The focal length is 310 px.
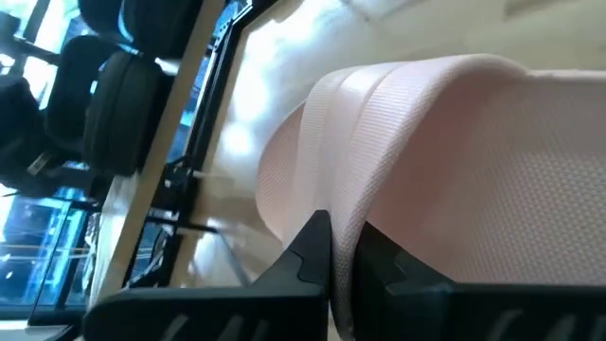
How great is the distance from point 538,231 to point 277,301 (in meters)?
0.110

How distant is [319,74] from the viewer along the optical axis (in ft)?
1.174

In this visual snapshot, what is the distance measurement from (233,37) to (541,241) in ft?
2.301

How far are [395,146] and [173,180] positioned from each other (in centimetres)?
58.7

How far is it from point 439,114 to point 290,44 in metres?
0.382

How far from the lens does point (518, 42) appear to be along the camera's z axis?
0.182 meters

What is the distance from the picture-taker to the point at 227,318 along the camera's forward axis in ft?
0.117

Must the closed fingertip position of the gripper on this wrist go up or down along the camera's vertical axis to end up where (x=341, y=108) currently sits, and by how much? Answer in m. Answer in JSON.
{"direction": "up", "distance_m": 0.041}

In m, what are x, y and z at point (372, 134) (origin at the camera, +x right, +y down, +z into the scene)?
(0.018, -0.010, 0.085)

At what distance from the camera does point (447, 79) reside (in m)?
0.081

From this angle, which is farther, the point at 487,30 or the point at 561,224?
the point at 487,30

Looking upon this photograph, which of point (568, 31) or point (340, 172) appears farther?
point (568, 31)

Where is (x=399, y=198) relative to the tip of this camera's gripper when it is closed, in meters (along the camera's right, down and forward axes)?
(0.027, -0.008, 0.016)

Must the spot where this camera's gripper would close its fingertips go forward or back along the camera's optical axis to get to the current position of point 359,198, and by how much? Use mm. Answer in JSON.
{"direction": "back", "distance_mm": 30}

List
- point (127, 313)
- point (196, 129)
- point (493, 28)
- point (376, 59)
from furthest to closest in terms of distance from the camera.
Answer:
point (196, 129)
point (376, 59)
point (493, 28)
point (127, 313)

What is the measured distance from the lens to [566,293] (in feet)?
0.115

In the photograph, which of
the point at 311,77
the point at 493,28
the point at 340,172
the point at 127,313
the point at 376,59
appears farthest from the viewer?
the point at 311,77

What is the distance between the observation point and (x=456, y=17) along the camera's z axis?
0.732 feet

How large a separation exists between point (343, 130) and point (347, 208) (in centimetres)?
3.1

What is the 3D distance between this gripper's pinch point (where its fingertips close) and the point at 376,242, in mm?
31

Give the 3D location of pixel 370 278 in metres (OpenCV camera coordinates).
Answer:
(0.014, 0.023, 0.067)

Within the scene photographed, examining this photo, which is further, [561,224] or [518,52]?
[518,52]

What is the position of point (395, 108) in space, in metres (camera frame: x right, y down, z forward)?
(0.023, -0.017, 0.081)

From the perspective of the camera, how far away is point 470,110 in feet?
0.370

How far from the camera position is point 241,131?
1.660 feet

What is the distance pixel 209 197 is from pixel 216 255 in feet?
0.419

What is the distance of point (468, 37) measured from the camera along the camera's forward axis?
0.211 meters
